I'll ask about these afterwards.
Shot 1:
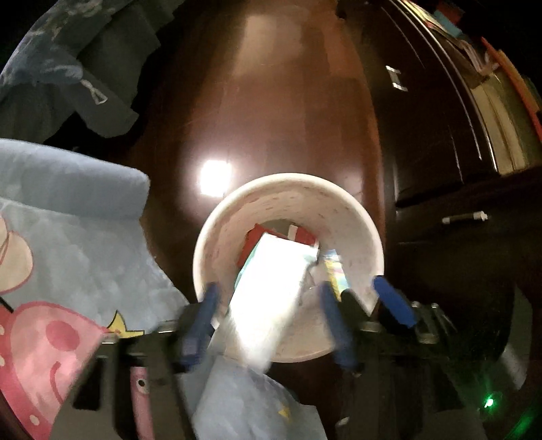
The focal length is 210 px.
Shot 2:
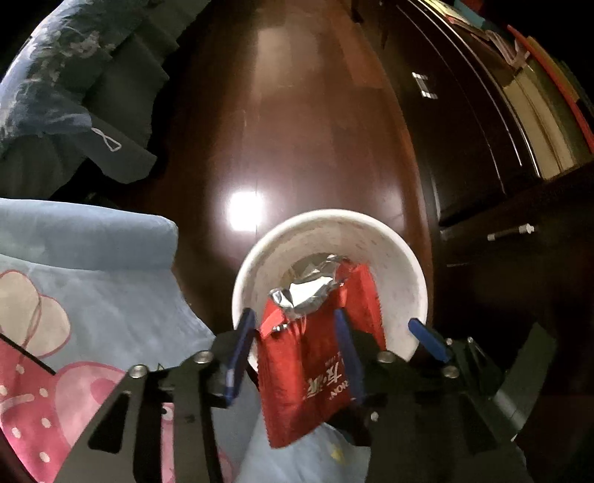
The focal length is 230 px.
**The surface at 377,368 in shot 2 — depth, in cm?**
7.4

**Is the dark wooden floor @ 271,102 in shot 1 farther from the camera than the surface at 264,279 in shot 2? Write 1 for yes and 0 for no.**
1

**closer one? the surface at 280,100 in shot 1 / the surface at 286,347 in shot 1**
surface at 286,347 in shot 1

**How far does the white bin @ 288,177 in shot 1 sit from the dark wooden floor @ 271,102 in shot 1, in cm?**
41.3

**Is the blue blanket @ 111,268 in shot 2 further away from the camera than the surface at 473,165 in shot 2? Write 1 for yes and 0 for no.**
0

